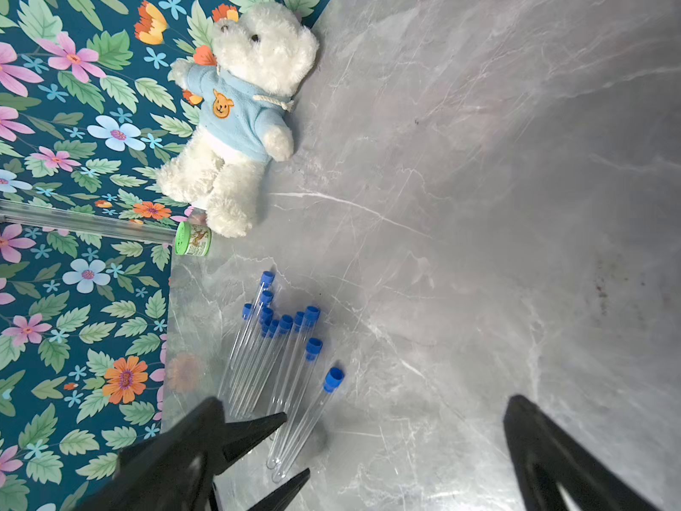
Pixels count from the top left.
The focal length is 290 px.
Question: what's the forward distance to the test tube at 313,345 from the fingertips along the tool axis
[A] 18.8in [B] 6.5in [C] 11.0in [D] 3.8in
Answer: [B] 6.5in

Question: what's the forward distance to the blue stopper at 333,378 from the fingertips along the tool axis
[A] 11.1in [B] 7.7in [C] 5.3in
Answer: [C] 5.3in

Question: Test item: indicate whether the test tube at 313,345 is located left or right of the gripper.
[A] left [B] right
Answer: [A] left

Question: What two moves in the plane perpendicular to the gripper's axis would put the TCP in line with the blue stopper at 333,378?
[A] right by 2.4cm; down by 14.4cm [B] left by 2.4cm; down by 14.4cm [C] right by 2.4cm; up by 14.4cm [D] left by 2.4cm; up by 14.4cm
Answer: [B] left by 2.4cm; down by 14.4cm

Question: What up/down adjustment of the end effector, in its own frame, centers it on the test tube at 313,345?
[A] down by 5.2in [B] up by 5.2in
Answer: [A] down by 5.2in

